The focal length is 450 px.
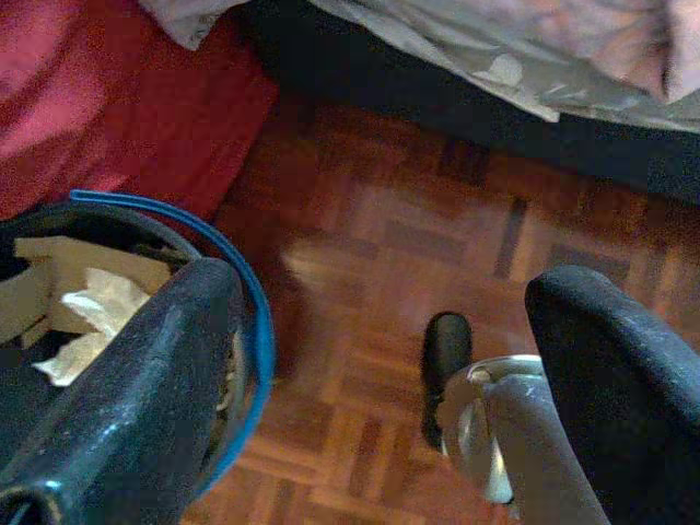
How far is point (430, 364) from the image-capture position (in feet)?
2.109

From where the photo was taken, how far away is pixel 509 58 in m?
0.393

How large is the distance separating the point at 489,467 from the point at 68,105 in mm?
425

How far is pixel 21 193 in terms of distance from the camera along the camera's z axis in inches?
13.60

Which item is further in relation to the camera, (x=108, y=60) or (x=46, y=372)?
(x=46, y=372)

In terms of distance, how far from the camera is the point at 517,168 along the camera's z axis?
680mm

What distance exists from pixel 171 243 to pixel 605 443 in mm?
381

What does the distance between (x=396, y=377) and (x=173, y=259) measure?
1.222 ft

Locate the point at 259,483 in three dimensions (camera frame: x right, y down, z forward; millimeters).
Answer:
(-132, 332, 657)

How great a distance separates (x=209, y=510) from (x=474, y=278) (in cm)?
52.9

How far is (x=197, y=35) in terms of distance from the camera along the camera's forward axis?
449 millimetres

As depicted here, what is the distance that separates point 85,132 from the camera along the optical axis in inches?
14.63

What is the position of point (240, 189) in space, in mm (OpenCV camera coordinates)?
(-168, -112, 687)

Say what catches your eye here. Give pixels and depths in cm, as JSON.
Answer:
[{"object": "floor", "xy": [436, 242], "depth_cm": 67.1}]

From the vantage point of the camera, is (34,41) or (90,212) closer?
(34,41)

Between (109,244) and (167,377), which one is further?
(109,244)

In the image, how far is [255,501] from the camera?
65.6cm

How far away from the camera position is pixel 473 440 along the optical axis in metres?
0.346
